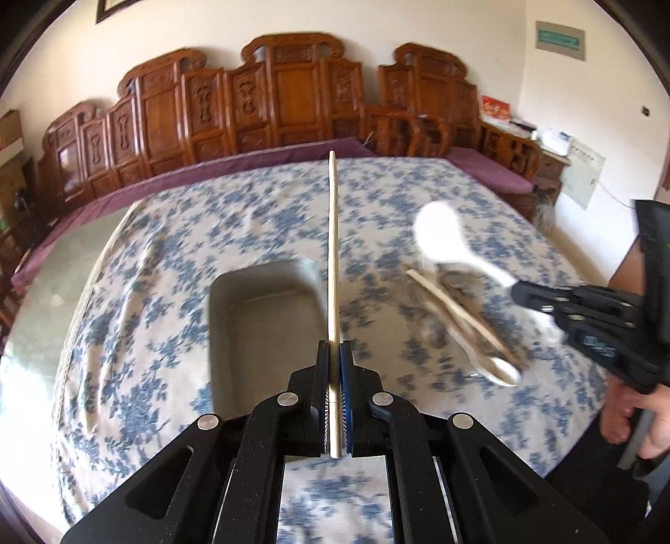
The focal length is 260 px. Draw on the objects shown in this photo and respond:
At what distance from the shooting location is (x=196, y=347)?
26.9cm

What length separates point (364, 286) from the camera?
13.42 inches

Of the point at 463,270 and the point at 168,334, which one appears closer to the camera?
the point at 168,334

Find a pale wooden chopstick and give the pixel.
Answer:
[333, 251]

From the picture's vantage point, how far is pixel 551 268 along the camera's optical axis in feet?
1.25

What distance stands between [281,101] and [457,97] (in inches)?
42.10

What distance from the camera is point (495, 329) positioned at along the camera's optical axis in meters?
0.29

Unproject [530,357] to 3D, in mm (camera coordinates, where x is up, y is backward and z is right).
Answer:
(-95, -256, 257)

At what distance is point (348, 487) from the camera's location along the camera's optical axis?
17.4 centimetres

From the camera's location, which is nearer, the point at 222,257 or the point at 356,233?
the point at 222,257

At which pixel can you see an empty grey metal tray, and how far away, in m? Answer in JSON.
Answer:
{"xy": [260, 327], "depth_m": 0.290}

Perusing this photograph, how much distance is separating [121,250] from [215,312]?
0.36m

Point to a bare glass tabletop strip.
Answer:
[55,268]

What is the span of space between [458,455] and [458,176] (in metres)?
0.78

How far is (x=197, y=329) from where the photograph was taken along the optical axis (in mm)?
286

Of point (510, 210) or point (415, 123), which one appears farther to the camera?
point (415, 123)

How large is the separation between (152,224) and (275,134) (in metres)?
0.90

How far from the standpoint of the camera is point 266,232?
1.385 feet

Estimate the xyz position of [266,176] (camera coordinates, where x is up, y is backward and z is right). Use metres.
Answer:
(0.273, -0.595, -0.173)

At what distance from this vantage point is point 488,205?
535 millimetres
